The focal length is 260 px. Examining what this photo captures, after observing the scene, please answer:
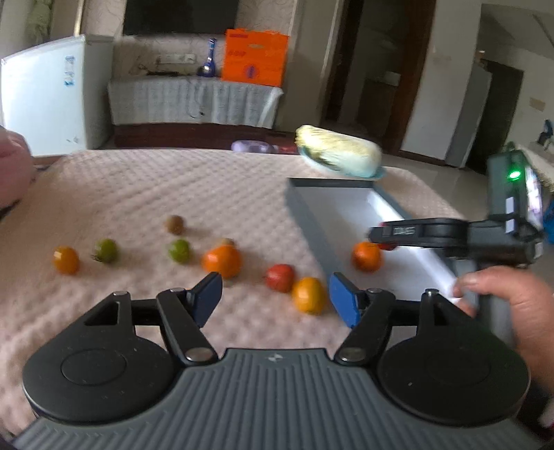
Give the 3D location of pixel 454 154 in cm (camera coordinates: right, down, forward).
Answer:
(231.1, -81.4, 271.6)

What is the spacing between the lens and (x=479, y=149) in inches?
112.26

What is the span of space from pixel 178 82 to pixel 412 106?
2206 mm

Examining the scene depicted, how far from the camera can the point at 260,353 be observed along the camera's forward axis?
0.06 metres

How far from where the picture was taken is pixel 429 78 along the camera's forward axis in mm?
2053

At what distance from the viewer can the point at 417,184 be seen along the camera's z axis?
61.5 cm

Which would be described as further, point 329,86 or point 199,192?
point 329,86

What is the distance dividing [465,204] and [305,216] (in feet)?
7.88

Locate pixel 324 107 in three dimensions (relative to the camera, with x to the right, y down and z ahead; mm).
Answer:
(428, -974, 2137)

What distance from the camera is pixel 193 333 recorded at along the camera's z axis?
0.229 feet

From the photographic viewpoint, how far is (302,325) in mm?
233

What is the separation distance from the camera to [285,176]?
50.1cm

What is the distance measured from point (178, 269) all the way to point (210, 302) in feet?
0.54

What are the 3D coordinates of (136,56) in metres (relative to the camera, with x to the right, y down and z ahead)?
(-1.130, -1.296, 1.566)

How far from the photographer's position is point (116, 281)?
0.23 metres

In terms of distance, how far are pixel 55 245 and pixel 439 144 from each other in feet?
10.95

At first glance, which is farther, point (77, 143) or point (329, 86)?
point (329, 86)

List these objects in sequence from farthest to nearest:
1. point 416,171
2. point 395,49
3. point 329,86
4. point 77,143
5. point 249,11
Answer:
1. point 395,49
2. point 416,171
3. point 329,86
4. point 249,11
5. point 77,143

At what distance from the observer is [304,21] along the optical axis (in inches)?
64.82

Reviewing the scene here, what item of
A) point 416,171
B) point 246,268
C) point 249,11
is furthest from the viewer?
point 416,171

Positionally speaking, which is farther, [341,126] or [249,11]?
[341,126]

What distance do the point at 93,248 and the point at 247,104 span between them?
5.211 feet

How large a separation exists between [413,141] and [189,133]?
7.481ft
